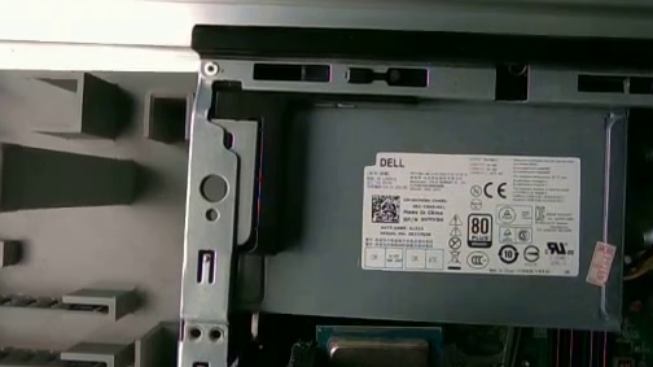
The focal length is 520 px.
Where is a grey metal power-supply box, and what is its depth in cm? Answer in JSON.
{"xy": [470, 231], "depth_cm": 18.5}
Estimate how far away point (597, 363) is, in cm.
31.4
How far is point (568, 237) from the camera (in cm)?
18.3
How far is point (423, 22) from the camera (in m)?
0.345
